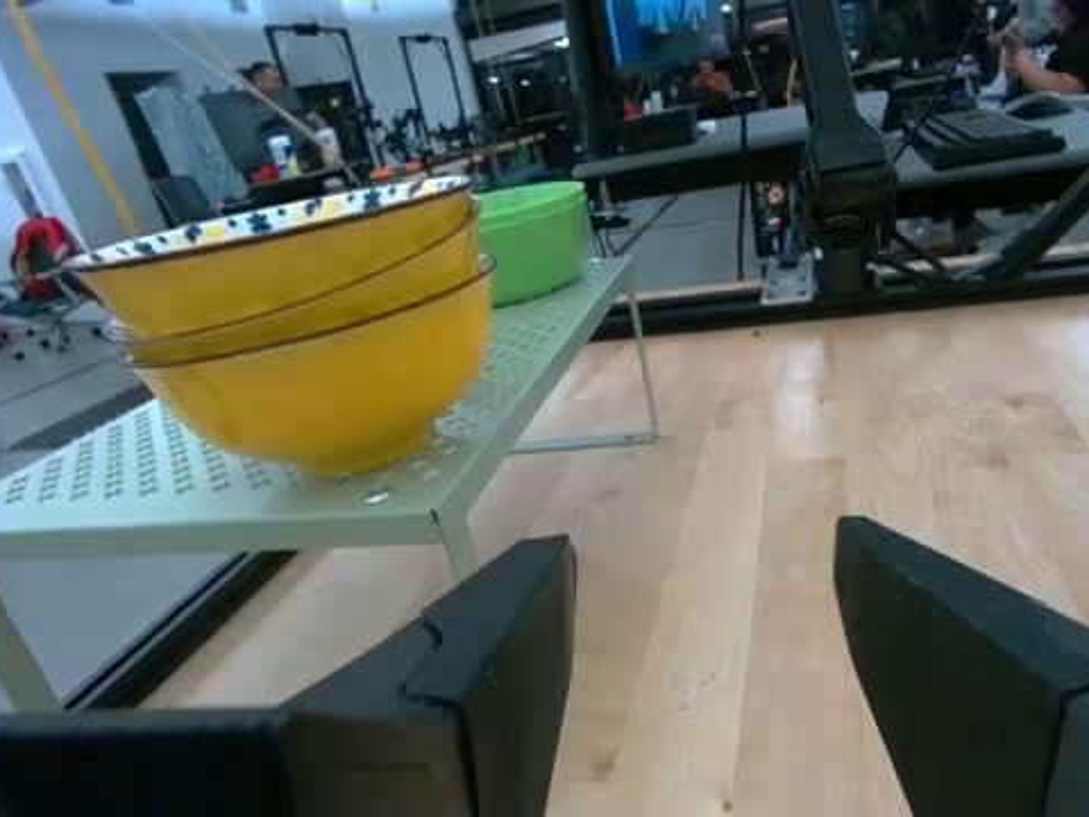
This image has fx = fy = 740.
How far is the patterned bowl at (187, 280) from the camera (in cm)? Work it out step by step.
Physical size ≈ 10.0 cm
Edges: (103, 300), (471, 208)
Size in pixels = √((471 - 103)² + (300 - 208)²) = 379 px
Distance from the camera = focal length · physical size / size in pixels = 740 · 10.0 / 379 = 19.5 cm
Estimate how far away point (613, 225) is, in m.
1.246
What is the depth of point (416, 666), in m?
0.064
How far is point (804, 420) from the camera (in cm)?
53.1
